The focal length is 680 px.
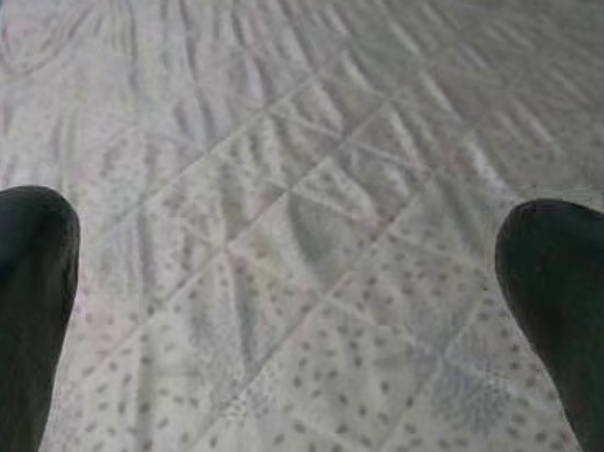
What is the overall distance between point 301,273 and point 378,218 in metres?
0.093

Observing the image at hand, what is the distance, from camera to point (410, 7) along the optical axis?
2.883ft

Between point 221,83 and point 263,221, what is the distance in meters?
0.224

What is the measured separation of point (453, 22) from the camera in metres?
0.853

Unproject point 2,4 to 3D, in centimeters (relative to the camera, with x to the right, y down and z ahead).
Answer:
(-39.9, -29.5, 84.8)

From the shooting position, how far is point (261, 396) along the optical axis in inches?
17.92

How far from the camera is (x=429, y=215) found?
59.0cm

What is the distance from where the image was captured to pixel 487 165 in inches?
25.34

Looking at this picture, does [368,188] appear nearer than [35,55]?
Yes

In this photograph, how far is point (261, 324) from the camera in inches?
19.57

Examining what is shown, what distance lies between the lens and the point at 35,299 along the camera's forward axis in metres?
0.082

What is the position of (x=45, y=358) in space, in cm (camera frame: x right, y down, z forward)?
(-3.4, 1.8, 8.8)

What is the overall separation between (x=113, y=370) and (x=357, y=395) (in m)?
0.168

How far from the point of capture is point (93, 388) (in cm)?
45.3

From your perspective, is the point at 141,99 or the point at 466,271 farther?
the point at 141,99

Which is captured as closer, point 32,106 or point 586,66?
point 32,106

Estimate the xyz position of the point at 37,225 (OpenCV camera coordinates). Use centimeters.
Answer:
(-3.5, 0.0, 8.5)

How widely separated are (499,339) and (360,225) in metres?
0.145

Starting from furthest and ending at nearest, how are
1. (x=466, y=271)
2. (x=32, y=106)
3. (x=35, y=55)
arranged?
(x=35, y=55), (x=32, y=106), (x=466, y=271)

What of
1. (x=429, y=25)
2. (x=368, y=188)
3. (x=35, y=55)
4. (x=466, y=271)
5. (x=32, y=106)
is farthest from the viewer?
(x=429, y=25)

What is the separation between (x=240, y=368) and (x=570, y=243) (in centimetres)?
40.1

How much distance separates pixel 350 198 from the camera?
59.9cm

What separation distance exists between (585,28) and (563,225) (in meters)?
0.870
